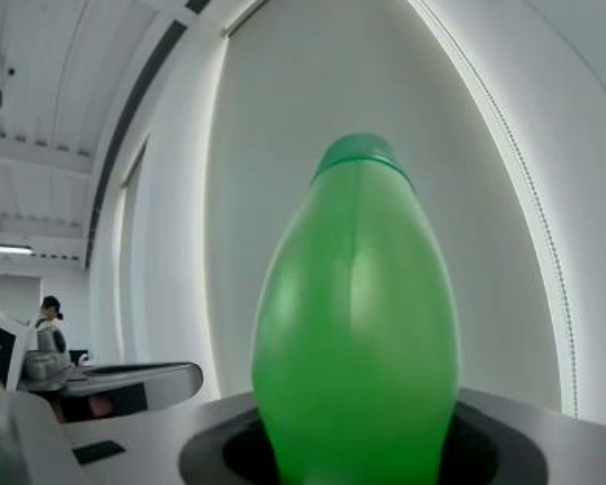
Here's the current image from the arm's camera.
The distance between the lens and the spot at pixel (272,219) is 52.0cm.
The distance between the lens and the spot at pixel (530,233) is 20.2cm.
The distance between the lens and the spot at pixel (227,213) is 65.4cm.
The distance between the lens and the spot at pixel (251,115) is 65.9cm.
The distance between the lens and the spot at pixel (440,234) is 28.1cm.
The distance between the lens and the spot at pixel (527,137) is 18.9cm.
